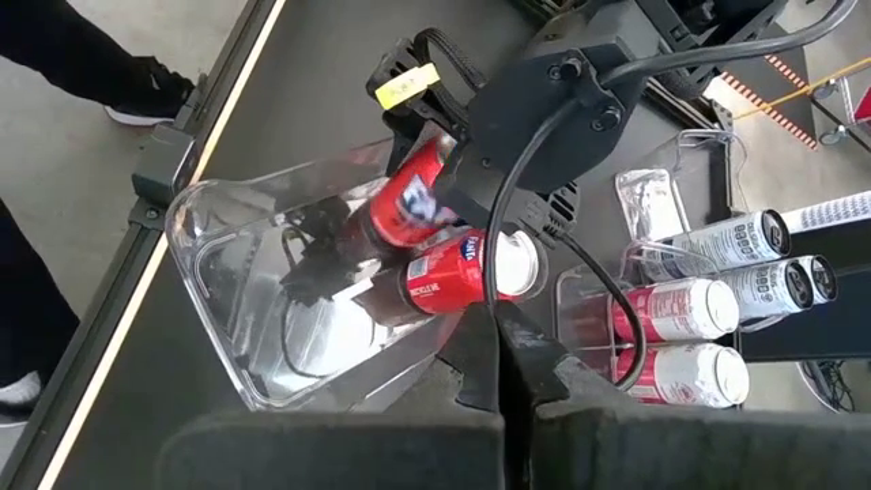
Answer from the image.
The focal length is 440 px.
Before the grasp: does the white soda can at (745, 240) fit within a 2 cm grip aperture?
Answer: no
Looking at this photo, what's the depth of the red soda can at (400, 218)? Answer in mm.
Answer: approximately 357 mm
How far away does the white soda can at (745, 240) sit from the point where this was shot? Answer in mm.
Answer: approximately 485 mm
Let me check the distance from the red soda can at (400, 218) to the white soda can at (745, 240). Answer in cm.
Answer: approximately 39.1 cm
